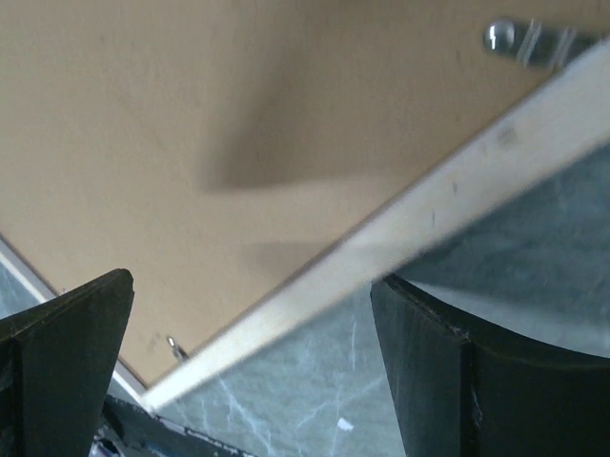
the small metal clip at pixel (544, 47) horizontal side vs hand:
right
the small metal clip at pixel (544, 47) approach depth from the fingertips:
1.2cm
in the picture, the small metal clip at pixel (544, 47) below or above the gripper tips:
above
